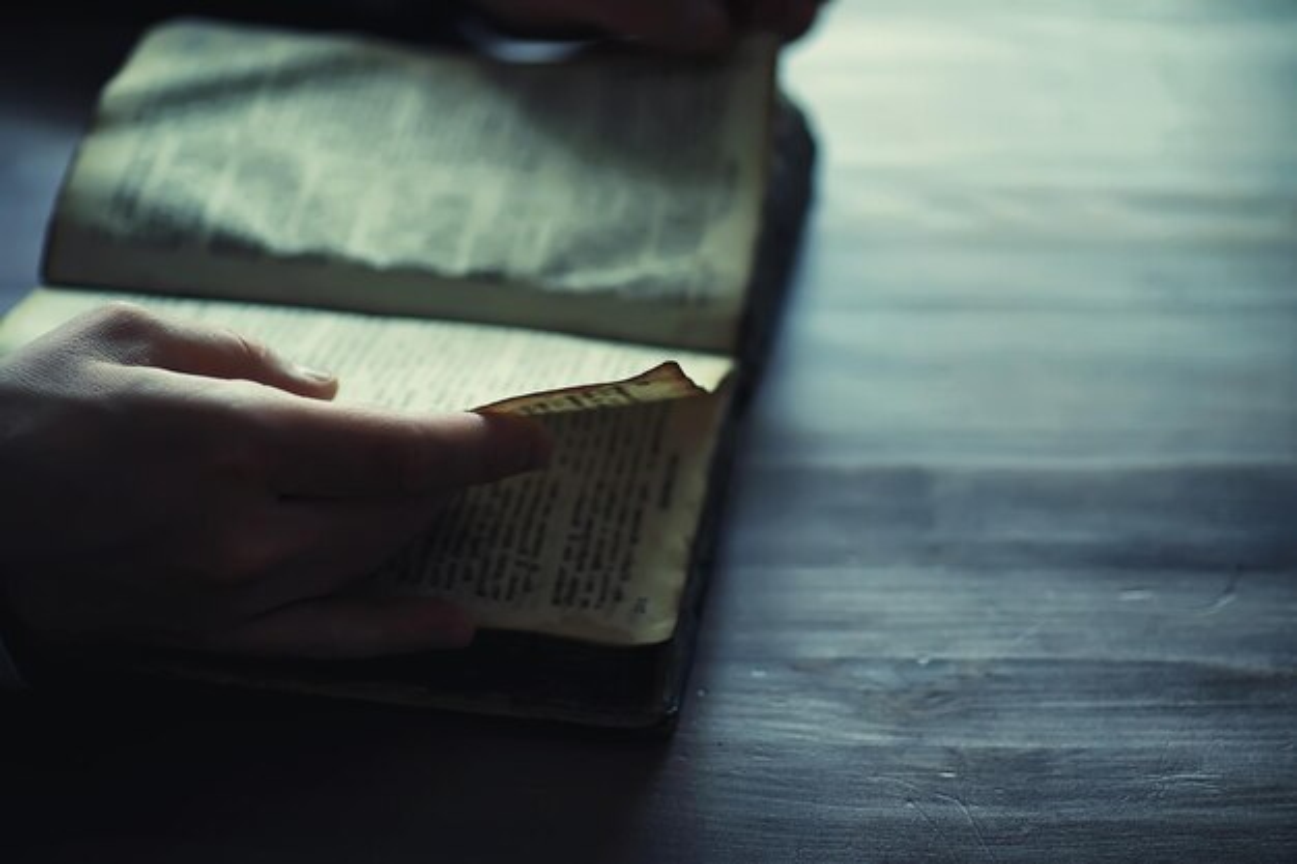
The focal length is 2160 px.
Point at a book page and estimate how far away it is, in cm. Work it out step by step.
Location: (425, 185)
Endpoints: (77, 166), (761, 197)
Span in the image = √((761 - 77)² + (197 - 166)²) = 685 px
Real span ≈ 17.0 cm
Depth = focal length · real span / span in the image = 2160 · 17.0 / 685 = 53.6 cm
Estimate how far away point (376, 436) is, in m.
0.434
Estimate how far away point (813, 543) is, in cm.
48.4
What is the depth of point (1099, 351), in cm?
53.4
